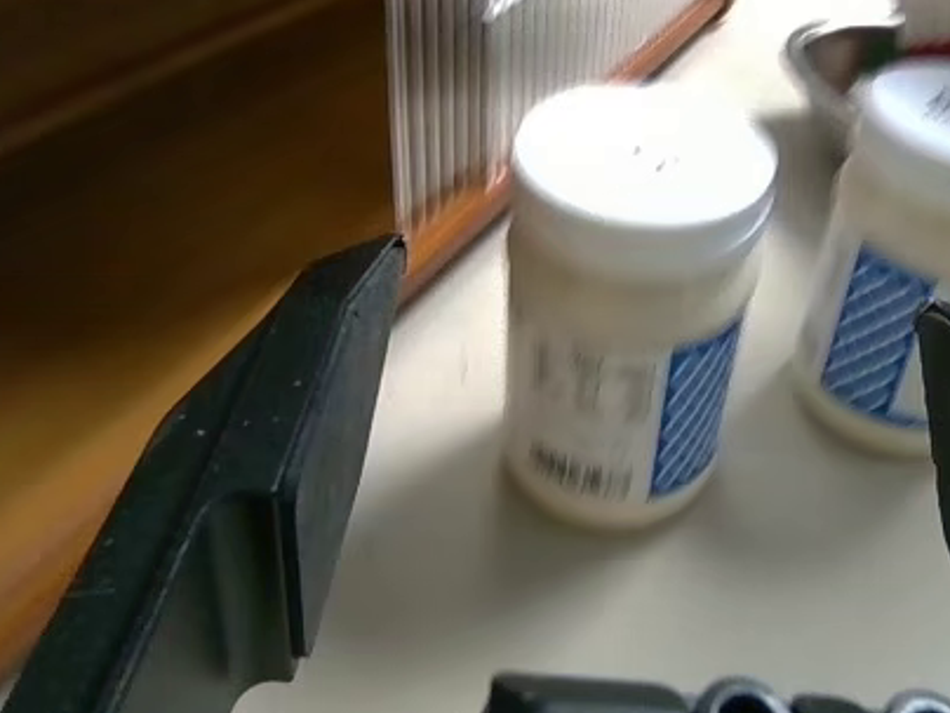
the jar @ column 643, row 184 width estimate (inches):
2.1
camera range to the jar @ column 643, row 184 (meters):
0.195
